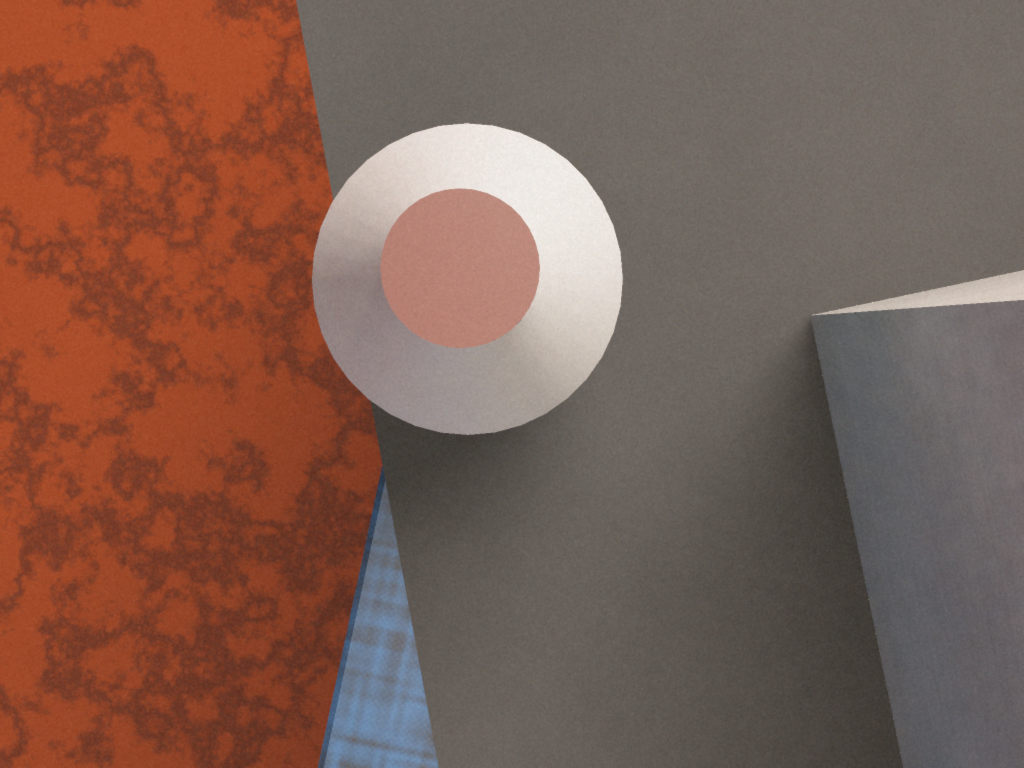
From the lens, the bottle at pixel x=467, y=279 is about 29.3 centimeters away.
By my estimate, the point at x=630, y=139 is 47.9 centimeters from the camera.
The point at x=917, y=360 is at a depth of 36.6 centimeters.
Checking the point at x=452, y=273 against the point at x=490, y=446, the one with less depth is the point at x=452, y=273.
The estimated depth of the point at x=801, y=24 from the camera is 47.8 centimeters.
